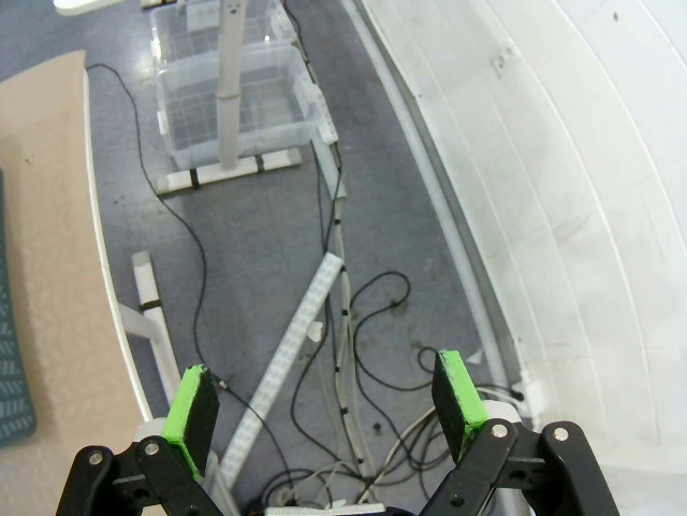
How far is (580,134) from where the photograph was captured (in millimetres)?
813

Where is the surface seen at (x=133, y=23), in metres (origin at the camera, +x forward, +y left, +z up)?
(1.314, 0.935, 1.096)

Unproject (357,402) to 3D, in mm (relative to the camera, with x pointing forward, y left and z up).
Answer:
(1187, -46, -419)

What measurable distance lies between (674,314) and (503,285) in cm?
63.5

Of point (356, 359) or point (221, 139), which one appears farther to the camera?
point (356, 359)

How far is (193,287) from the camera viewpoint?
115.4 cm

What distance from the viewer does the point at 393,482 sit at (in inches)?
45.08

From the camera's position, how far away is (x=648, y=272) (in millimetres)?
718

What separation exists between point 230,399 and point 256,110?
3.313ft

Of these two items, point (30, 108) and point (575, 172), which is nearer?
point (30, 108)

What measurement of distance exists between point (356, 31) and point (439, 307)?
1.27m

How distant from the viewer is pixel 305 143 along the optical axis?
1.34 m

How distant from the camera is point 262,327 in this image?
1176 millimetres

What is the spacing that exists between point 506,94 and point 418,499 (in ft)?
4.32

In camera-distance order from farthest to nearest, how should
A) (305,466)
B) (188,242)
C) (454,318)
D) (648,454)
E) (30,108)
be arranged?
(454,318)
(188,242)
(305,466)
(648,454)
(30,108)

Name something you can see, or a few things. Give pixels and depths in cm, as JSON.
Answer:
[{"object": "table", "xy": [59, 269], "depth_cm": 28.8}]

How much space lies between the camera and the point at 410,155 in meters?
1.45

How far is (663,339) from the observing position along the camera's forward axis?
2.289 ft
